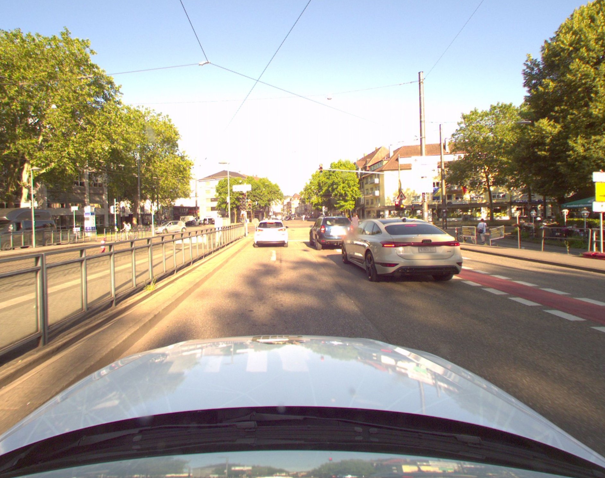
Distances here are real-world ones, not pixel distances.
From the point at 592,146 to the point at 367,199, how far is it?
58224 mm

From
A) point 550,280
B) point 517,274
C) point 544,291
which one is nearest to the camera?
point 544,291

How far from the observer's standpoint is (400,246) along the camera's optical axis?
22.6ft

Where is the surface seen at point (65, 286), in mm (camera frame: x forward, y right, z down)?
(5894, -4792, 955)

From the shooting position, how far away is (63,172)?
113ft

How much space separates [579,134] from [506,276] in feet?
74.7

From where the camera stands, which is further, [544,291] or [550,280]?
[550,280]

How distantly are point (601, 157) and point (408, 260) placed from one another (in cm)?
2432

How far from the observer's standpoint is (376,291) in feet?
21.9

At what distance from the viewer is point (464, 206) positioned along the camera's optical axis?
6655 cm

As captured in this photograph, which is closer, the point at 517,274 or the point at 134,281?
the point at 134,281

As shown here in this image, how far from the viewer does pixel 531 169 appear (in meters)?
30.1

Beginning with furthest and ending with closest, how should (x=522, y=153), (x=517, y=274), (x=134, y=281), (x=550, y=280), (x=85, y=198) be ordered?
(x=85, y=198) > (x=522, y=153) > (x=517, y=274) > (x=550, y=280) > (x=134, y=281)

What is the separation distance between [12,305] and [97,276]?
2.41 metres

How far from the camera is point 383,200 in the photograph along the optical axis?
69.8 m

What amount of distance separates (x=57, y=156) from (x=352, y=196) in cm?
6077

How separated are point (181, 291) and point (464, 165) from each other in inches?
2054

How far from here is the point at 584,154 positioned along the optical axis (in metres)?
23.2

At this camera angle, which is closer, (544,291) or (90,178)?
(544,291)

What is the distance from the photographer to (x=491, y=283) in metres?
7.44

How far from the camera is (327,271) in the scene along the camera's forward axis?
900cm

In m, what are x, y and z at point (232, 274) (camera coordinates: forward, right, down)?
(8.35, -1.94, 0.95)

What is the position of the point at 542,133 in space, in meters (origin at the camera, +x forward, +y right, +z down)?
(26.14, 18.81, -8.33)
